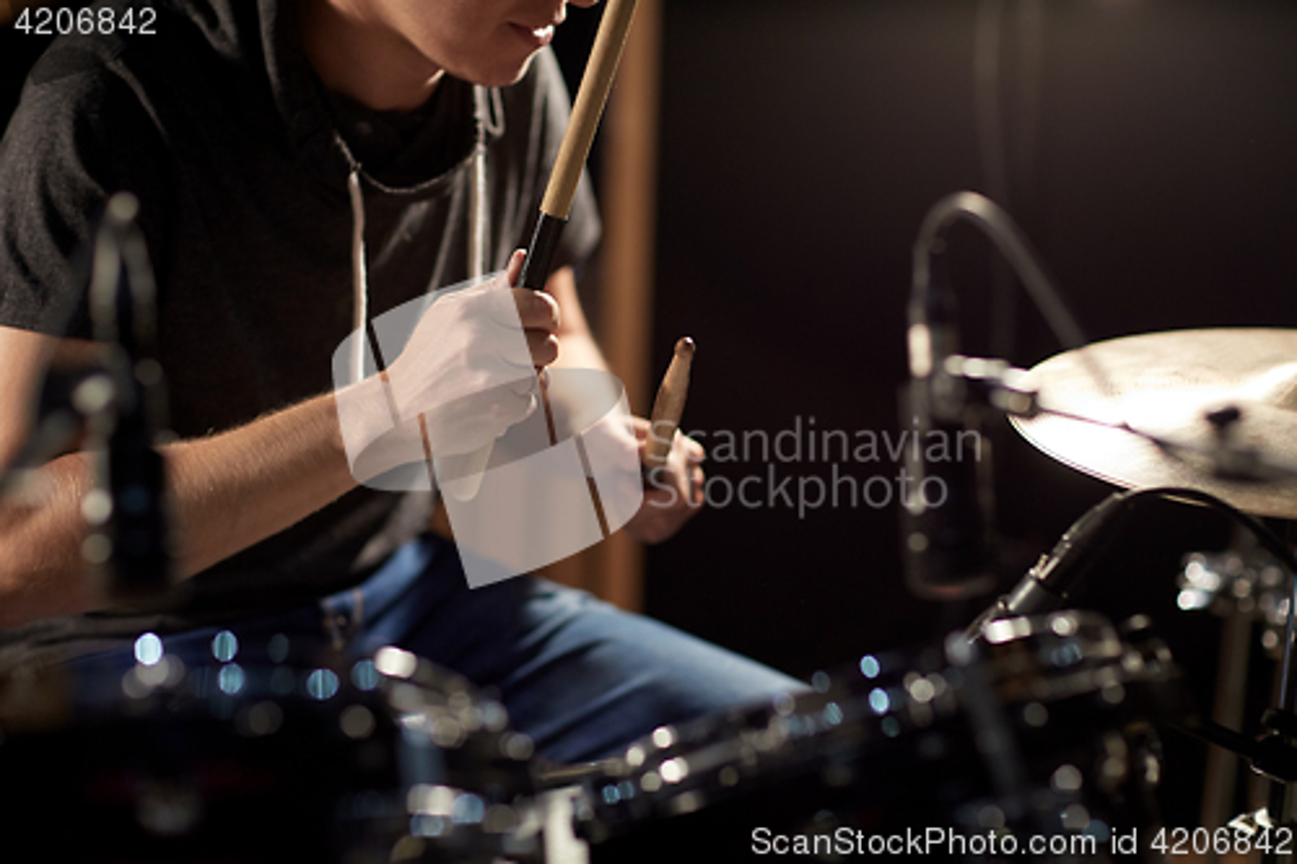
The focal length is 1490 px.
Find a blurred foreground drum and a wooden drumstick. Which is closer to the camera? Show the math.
Blurred foreground drum: pixel (911, 758), depth ~ 74.7 cm
Wooden drumstick: pixel (670, 406), depth ~ 92.0 cm
Depths: 74.7 < 92.0
Closer to the camera: blurred foreground drum
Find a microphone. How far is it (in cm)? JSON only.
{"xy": [125, 413], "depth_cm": 74.7}
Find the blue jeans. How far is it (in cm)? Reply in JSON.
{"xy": [527, 649], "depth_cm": 114.8}
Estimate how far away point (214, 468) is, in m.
0.923
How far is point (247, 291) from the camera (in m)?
1.033
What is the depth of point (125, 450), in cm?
75.7
